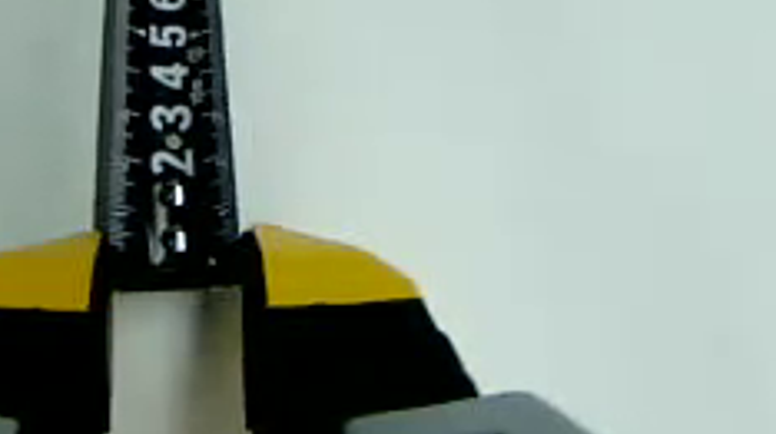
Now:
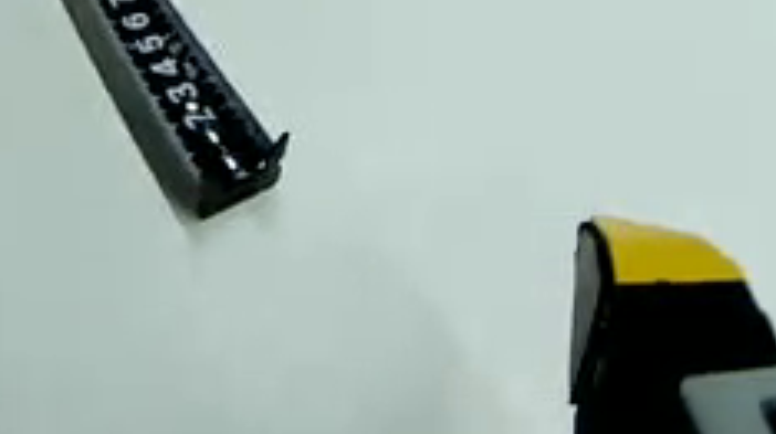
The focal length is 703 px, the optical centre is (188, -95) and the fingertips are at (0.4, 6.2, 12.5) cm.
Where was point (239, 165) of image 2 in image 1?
[186, 248]
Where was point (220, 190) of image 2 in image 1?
[142, 271]
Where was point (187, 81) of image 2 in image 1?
[186, 104]
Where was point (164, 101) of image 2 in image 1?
[139, 121]
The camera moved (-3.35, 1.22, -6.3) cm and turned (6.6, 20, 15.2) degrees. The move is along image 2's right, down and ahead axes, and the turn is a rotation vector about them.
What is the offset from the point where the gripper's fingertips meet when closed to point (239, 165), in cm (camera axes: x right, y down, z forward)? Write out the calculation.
Match in image 1: (186, 248)
Lens distortion: large, but it has little effect on this depth
With the camera's turn undone = (186, 248) rotated by (-6.6, -20, -15.2) degrees = (40, 393)
Disparity in y = 393 − 165 = 228 px
Pixels from centre = 393 − (-95) = 488 px
Depth = (focal length × move down − pixels from centre × move ahead) / disparity = (703 × 1.22 − 488 × (-6.3)) / 228 = (857.66 − (-3074.4)) / 228 = 3932.06 / 228 = 17.2 cm
Right of the camera ≈ 1.3 cm
Down from the camera ≈ 6.7 cm
From the fingertips = (right, down, depth) − fingertips = (1.3, 6.7, 17.2) − (0.4, 6.2, 12.5) = (0.9, 0.5, 4.7) cm
Between the fingers? no
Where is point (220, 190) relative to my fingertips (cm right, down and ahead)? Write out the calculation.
Match in image 1: (142, 271)
Lens distortion: large, but it has little effect on this depth
With the camera's turn undone = (142, 271) rotated by (-6.6, -20, -15.2) degrees = (-3, 444)
Disparity in y = 444 − 190 = 254 px
Pixels from centre = 444 − (-95) = 539 px
Depth = (focal length × move down − pixels from centre × move ahead) / disparity = (703 × 1.22 − 539 × (-6.3)) / 254 = (857.66 − (-3395.7)) / 254 = 4253.36 / 254 = 16.7 cm
Right of the camera ≈ 0.8 cm
Down from the camera ≈ 7.2 cm
From the fingertips = (right, down, depth) − fingertips = (0.8, 7.2, 16.7) − (0.4, 6.2, 12.5) = (0.4, 1.0, 4.2) cm
Between the fingers? no
